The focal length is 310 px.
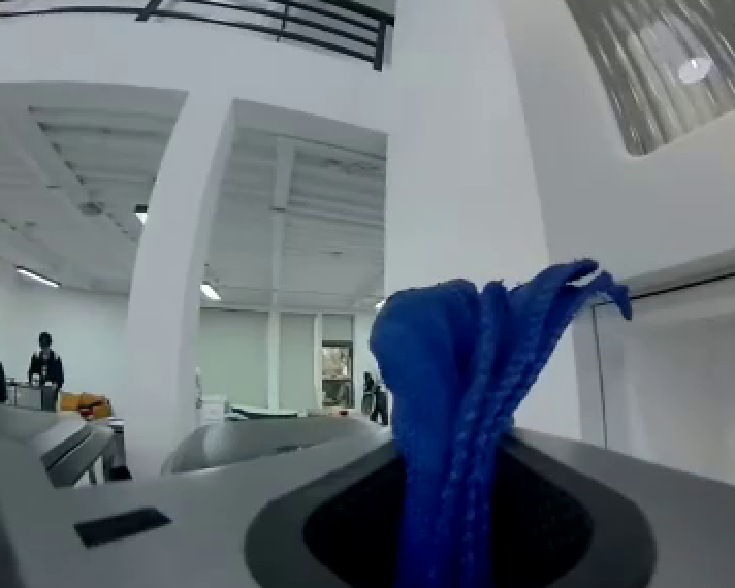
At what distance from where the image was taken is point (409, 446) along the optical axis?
0.289 ft

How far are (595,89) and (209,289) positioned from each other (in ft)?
16.901

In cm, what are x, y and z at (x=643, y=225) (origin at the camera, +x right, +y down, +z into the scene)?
(11.6, -2.9, 9.8)

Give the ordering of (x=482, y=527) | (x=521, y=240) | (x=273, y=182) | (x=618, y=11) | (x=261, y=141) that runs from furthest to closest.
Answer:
(x=273, y=182) → (x=261, y=141) → (x=521, y=240) → (x=618, y=11) → (x=482, y=527)

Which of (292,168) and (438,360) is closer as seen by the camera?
(438,360)

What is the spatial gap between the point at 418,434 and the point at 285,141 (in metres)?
1.859

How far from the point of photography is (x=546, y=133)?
0.509ft

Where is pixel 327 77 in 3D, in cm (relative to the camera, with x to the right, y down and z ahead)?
(-25.3, -106.7, 140.2)

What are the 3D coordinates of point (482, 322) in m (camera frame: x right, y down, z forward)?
(0.036, 0.010, 0.095)

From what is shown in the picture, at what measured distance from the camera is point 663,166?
87 mm

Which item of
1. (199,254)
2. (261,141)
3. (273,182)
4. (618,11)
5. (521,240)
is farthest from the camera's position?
(273,182)

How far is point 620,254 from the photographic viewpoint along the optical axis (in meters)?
0.109

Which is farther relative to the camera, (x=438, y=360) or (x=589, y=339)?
(x=589, y=339)

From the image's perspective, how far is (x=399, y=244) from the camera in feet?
3.613

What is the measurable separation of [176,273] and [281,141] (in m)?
0.969

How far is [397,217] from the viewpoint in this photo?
1152mm

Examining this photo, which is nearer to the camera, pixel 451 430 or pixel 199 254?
pixel 451 430

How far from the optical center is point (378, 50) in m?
1.656

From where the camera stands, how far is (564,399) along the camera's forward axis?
14.21 inches

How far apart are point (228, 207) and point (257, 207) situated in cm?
25.5

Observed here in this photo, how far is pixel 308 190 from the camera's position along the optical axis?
2.322m

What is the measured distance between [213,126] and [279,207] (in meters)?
1.224

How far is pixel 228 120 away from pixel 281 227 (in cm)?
165.6
